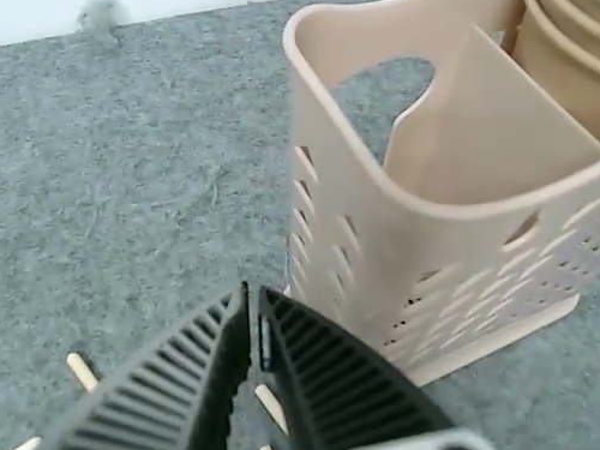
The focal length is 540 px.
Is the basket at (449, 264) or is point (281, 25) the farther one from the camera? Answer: Point (281, 25).
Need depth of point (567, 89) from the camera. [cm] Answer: 15.0 cm.
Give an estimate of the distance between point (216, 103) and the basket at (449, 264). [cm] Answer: 23.7 cm.
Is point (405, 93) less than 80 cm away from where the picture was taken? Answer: Yes.
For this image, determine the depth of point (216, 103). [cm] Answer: 33.3 cm.
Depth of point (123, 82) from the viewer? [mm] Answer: 343 mm.
